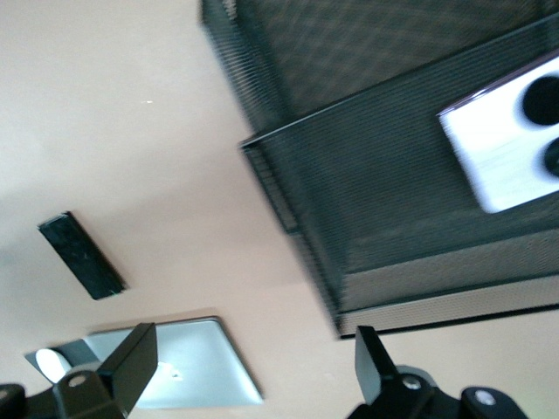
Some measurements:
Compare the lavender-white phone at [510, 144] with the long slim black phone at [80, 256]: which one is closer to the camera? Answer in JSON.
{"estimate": "lavender-white phone"}

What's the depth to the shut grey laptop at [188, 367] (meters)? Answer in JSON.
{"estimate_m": 0.626}

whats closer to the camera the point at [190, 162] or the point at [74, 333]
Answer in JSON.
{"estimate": "point at [190, 162]"}

